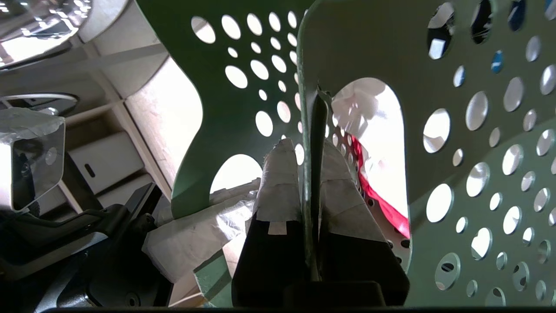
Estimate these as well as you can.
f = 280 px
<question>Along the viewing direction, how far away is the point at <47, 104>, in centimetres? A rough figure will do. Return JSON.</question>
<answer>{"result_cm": 84}</answer>
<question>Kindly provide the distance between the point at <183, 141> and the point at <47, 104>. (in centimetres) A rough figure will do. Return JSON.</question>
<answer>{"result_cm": 53}</answer>
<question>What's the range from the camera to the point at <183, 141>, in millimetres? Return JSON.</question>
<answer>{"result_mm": 1292}</answer>
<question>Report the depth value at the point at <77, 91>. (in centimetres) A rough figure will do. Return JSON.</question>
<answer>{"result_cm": 86}</answer>
